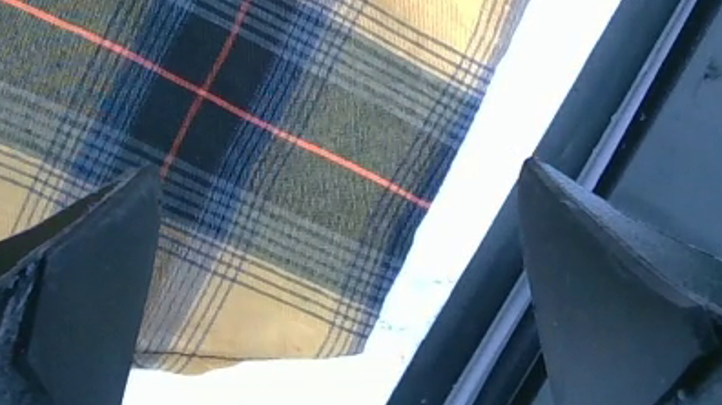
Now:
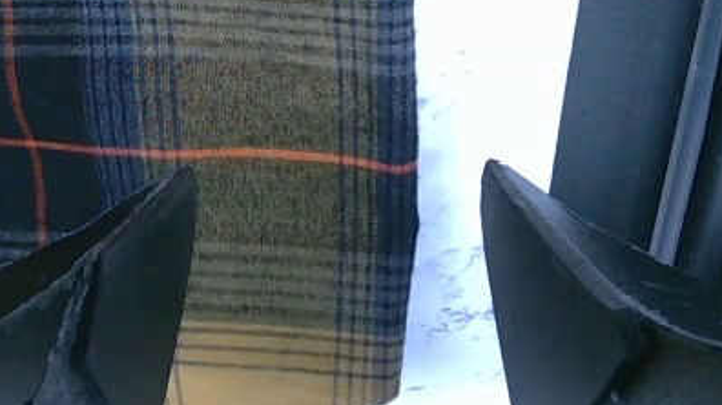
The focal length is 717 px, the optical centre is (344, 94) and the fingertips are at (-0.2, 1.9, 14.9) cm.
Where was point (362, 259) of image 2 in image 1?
[373, 254]
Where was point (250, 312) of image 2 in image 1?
[290, 265]
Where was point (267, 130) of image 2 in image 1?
[355, 148]
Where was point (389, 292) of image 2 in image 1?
[384, 280]
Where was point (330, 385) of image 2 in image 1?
[327, 331]
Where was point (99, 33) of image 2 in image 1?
[291, 45]
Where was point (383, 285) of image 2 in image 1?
[382, 275]
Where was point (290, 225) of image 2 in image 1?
[336, 216]
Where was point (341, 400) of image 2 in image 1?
[329, 343]
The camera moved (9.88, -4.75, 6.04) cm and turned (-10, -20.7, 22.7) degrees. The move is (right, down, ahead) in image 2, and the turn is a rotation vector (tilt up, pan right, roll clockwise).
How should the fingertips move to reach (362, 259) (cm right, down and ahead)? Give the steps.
Same point in image 1: (373, 254)
Lens distortion: small
Without the rotation = (373, 254) rotated by (10, 20.7, -22.7) degrees = (680, 58)
Parallax in x = 680 - 362 = 318 px
Pixels from centre = 680 - 344 = 336 px
Depth = (focal length × move right - pixels from centre × move ahead) / parallax = (717 × 9.88 - 336 × 6.04) / 318 = (7083.96 - 2029.44) / 318 = 5054.52 / 318 = 15.9 cm
Right of the camera = (x - centre x) × depth / focal length = (362 - 344) × 15.9 / 717 = 0.4 cm
Down from the camera = (y - centre y) × depth / focal length = (259 - 94) × 15.9 / 717 = 3.7 cm
From the fingertips = (right, down, depth) - fingertips = (0.4, 3.7, 15.9) - (-0.2, 1.9, 14.9) = (0.6, 1.8, 1.0) cm
Is that point where the fingertips would close? no
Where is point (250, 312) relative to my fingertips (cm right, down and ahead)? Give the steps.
Same point in image 1: (290, 265)
Lens distortion: small
Without the rotation = (290, 265) rotated by (10, 20.7, -22.7) degrees = (595, 100)
Parallax in x = 595 - 250 = 345 px
Pixels from centre = 595 - 344 = 251 px
Depth = (focal length × move right - pixels from centre × move ahead) / parallax = (717 × 9.88 - 251 × 6.04) / 345 = (7083.96 - 1516.04) / 345 = 5567.92 / 345 = 16.1 cm
Right of the camera = (x - centre x) × depth / focal length = (250 - 344) × 16.1 / 717 = -2.1 cm
Down from the camera = (y - centre y) × depth / focal length = (312 - 94) × 16.1 / 717 = 4.9 cm
From the fingertips = (right, down, depth) - fingertips = (-2.1, 4.9, 16.1) - (-0.2, 1.9, 14.9) = (-1.9, 3.0, 1.2) cm
Is that point where the fingertips would close? no
